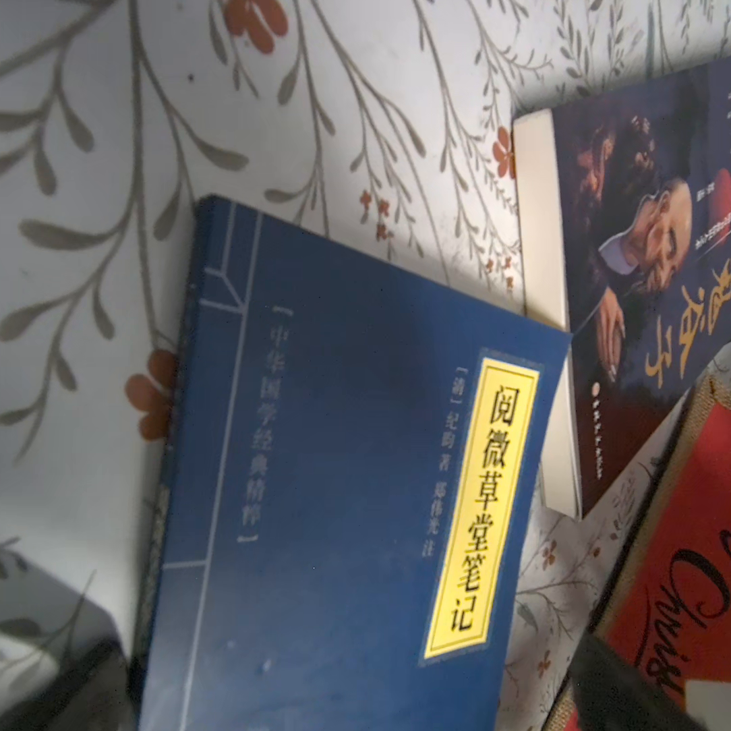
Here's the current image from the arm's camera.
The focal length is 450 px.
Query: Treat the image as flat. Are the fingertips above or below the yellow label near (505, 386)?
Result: Below
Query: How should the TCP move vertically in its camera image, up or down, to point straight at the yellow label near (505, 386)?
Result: Up
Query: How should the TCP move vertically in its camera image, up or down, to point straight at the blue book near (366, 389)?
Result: Up
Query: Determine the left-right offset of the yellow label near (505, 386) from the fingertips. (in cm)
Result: 4.8 cm to the right
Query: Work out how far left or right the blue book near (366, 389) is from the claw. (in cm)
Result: 0.5 cm to the right
